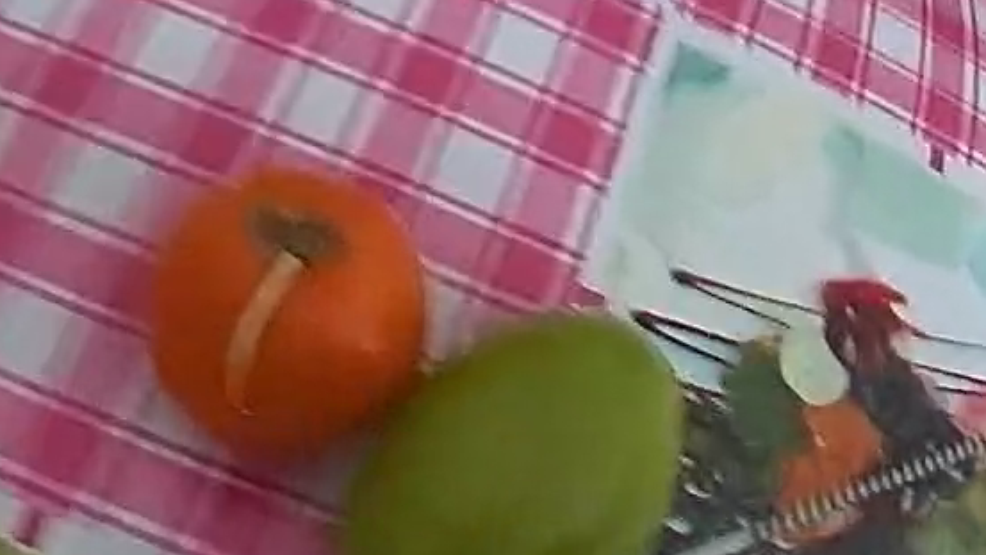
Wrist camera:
- Down or up: in the picture, where is the tangerine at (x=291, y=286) compared with the green fruit at (x=510, y=497)?
- Up
- Look at the green fruit at (x=510, y=497): is the tangerine to its left or its right in the photo?
- Left
- Is the width of the tangerine smaller than 7cm? (yes/no)
- Yes
